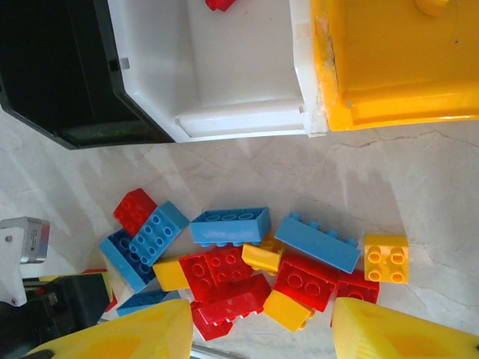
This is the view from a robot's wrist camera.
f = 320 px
Q: Starting at the small red plastic brick at column 135, row 207 in the picture, which direction, right or left, leads horizontally to the red lego at column 307, row 279?
A: right
Q: Say the long blue brick at column 323, row 246 is blown leftward. Does it drift toward the middle or the edge of the image?
A: the middle
Q: From the camera's view, a person staring at the small red plastic brick at column 135, row 207 hears 'look at the square yellow brick at column 386, row 251'. Which way do they turn, left or right?
A: right
